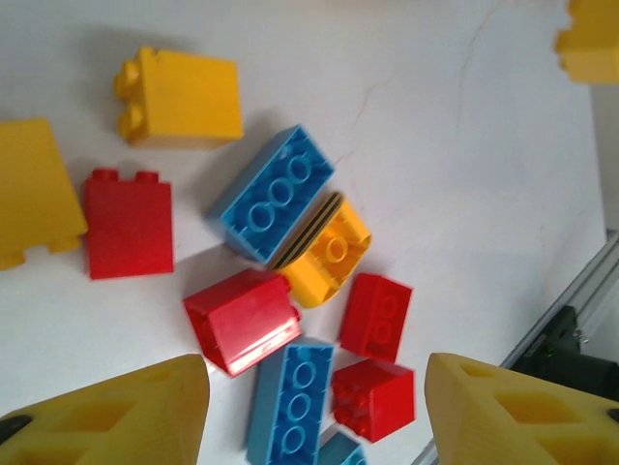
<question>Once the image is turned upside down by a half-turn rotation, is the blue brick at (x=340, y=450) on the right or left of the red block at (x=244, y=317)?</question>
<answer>left</answer>
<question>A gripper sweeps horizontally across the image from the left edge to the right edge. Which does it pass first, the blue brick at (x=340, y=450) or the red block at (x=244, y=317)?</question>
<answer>the red block</answer>
